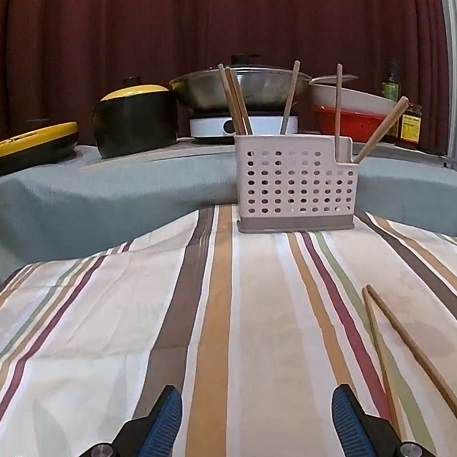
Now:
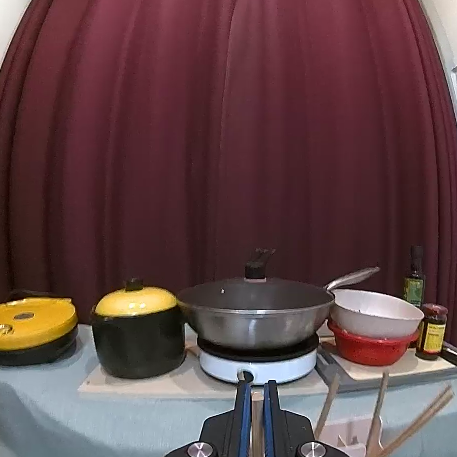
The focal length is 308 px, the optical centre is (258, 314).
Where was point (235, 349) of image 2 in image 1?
[222, 108]
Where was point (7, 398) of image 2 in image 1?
[10, 193]
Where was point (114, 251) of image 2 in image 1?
[110, 84]
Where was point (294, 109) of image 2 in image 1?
out of view
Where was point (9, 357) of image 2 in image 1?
[13, 163]
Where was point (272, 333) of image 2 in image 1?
[254, 88]
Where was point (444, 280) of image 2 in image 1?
[425, 100]
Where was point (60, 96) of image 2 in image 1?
out of view
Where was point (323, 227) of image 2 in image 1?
[307, 51]
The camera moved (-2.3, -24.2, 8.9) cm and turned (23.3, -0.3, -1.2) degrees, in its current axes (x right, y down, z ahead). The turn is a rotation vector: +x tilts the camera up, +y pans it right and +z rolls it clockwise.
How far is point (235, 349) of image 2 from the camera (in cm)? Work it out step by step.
In image 1: (222, 108)
Lens distortion: too large to triangulate
Depth by eye ≈ 56.1 cm
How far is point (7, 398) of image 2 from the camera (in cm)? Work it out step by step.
In image 1: (10, 193)
Lens distortion: too large to triangulate
Depth by eye ≈ 45.8 cm
